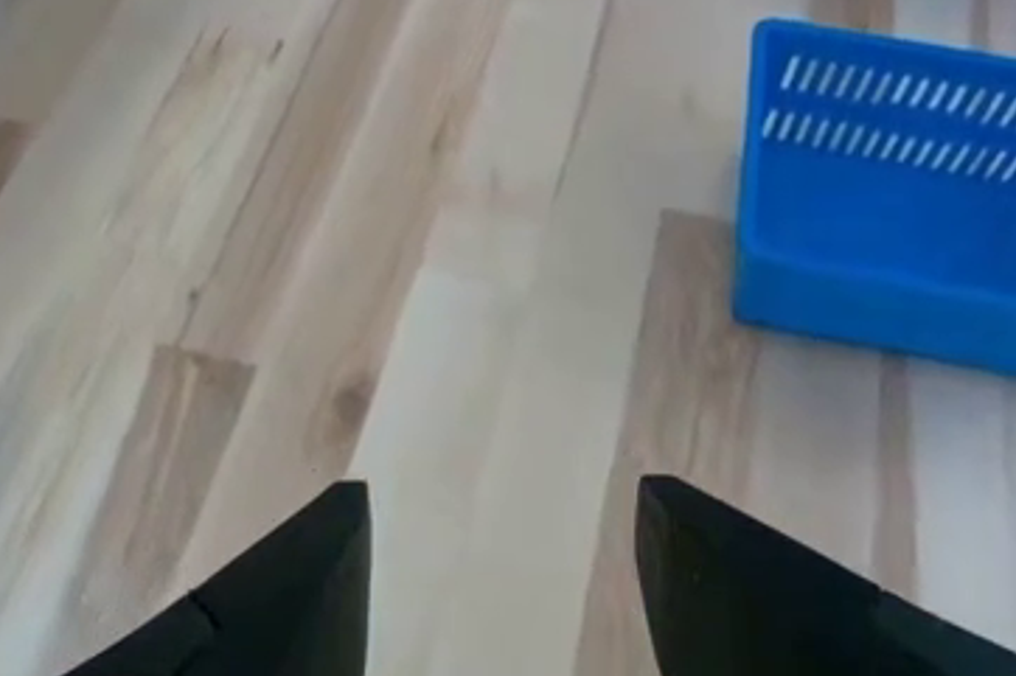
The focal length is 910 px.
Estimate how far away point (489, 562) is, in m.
0.303
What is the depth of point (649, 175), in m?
0.383
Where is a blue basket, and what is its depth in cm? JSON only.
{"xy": [975, 222], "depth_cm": 37.3}
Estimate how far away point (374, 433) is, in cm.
32.5
